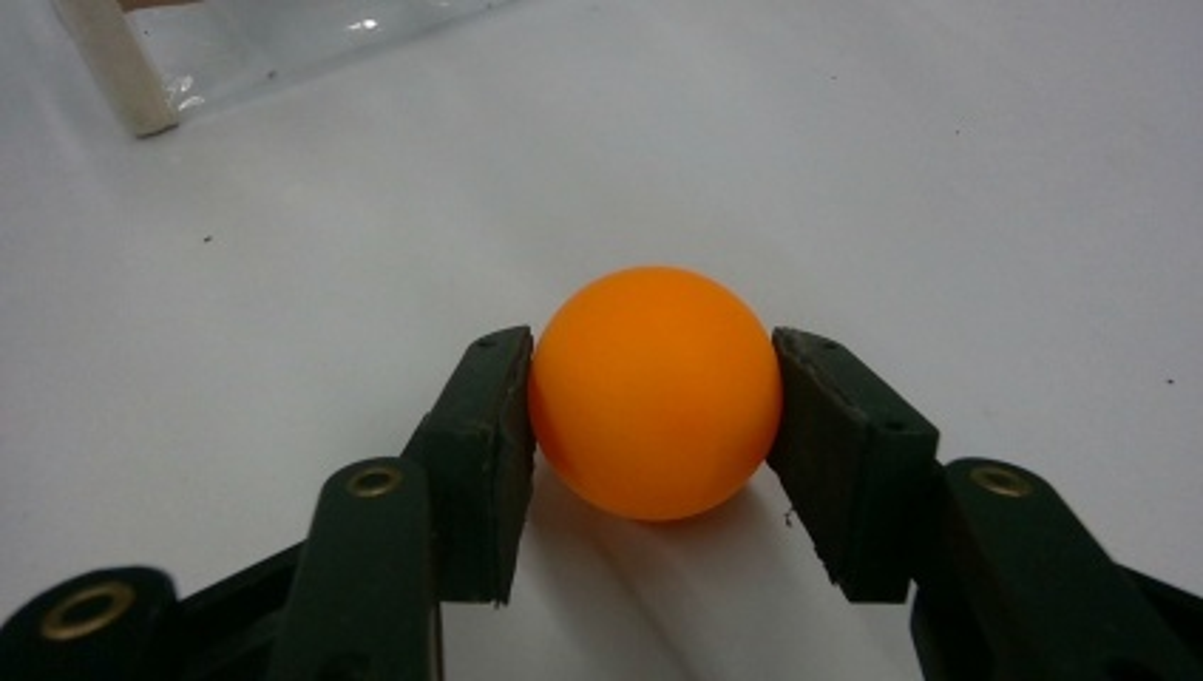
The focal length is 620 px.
Width of the orange ball greater than 22 mm? Reply YES or NO.
Answer: YES.
Estimate how far from the lens the orange ball is.
Answer: 72 mm.
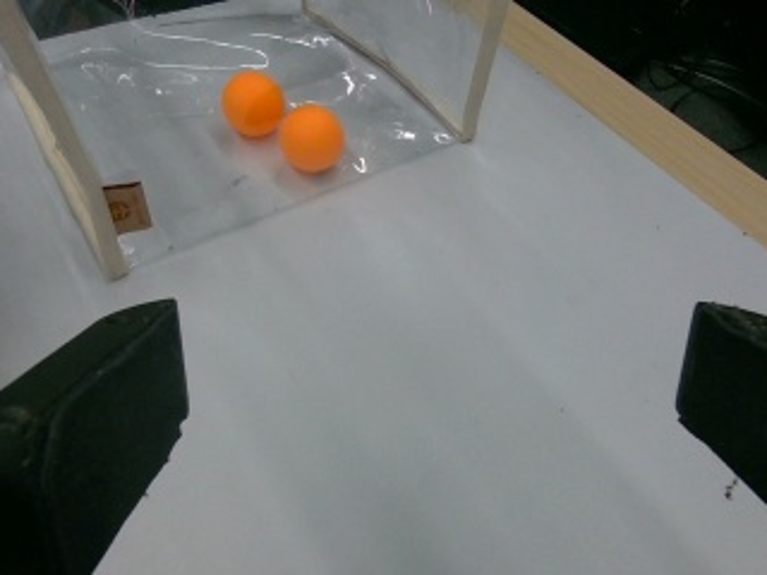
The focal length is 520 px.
Estimate how far from the lens the orange ball at <252, 92> is.
Answer: 328 mm.
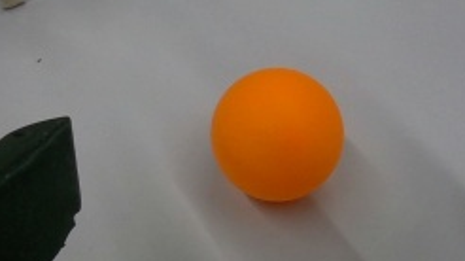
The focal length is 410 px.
Estimate how far from the lens the orange ball is.
Answer: 110 mm.
